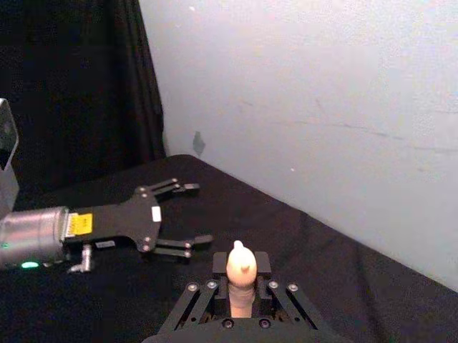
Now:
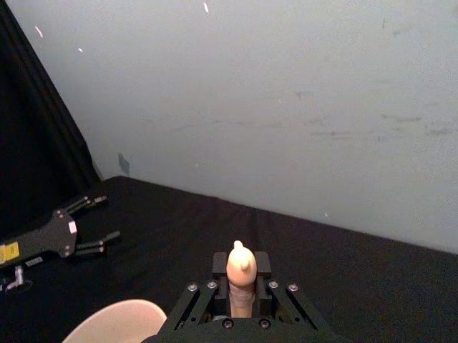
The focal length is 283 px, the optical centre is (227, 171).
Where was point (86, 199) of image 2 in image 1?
[174, 181]
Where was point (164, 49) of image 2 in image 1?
[303, 23]
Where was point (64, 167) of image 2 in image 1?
[136, 133]
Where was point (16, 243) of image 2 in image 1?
[90, 214]
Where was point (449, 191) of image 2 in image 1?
out of view
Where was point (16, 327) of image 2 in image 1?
[67, 304]
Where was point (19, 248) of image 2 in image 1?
[93, 222]
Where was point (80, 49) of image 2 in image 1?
[191, 10]
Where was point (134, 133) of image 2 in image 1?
[224, 115]
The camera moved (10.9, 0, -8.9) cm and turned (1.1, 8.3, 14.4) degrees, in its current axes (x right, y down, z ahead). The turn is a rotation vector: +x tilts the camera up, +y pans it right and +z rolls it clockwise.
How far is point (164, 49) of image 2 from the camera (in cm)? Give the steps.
In image 1: (303, 23)
Lens distortion: small
Corrected for the turn = (303, 23) rotated by (-1.1, -8.3, -14.4) degrees = (223, 24)
Shift in x = 223 - 164 = 59 px
Pixels from centre = 223 - 227 = -4 px
Depth = (focal length * move right - pixels from centre * move ahead) / shift = (283 * 10.9 - (-4) * (-8.9)) / 59 = (3084.7 - 35.6) / 59 = 3049.1 / 59 = 51.7 cm
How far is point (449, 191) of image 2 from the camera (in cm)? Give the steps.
In image 1: out of view, so can't triangulate
Estimated depth ≈ 33.1 cm
